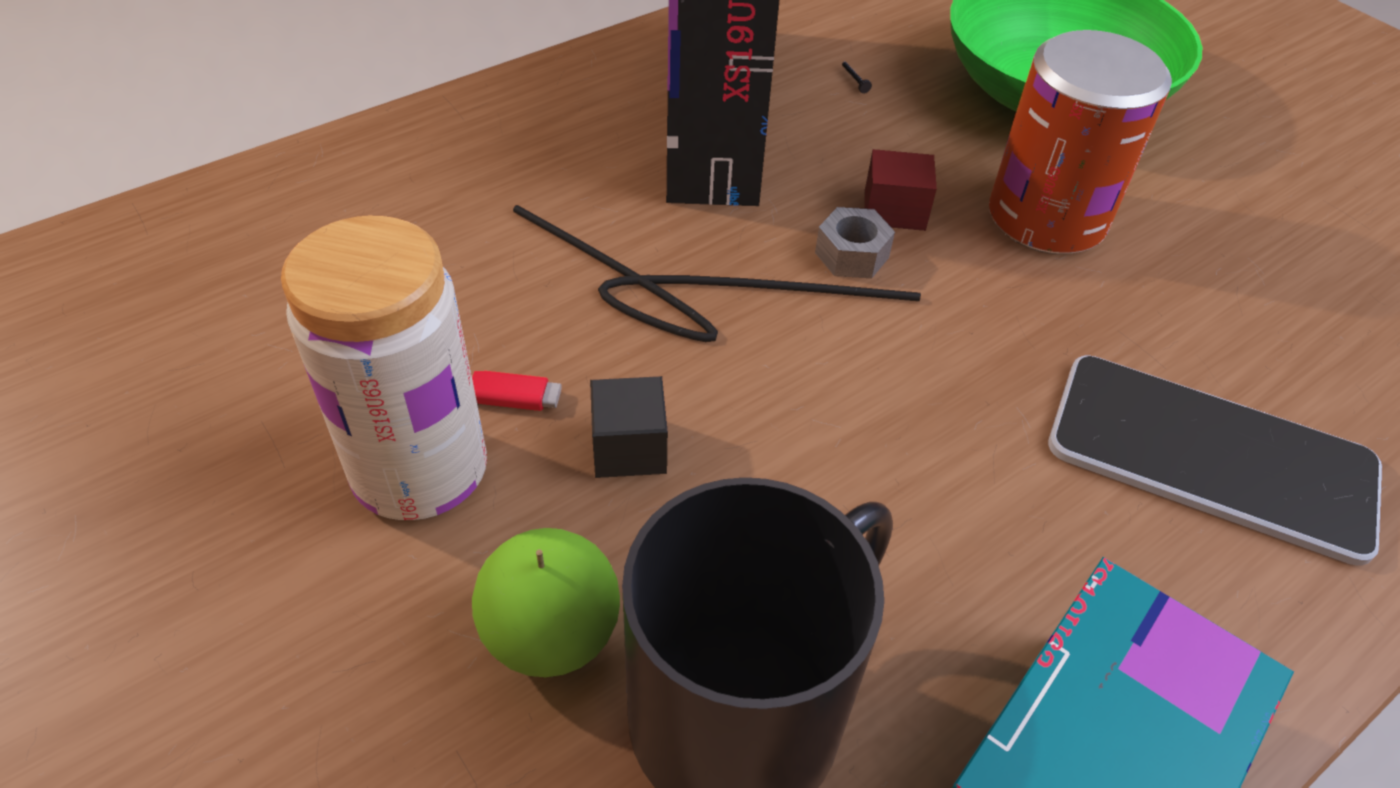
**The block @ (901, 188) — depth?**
24.2 inches.

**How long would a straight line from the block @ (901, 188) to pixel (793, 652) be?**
11.8 inches.

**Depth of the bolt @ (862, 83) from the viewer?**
28.6 inches.

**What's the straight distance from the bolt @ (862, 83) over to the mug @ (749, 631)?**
17.1 inches.

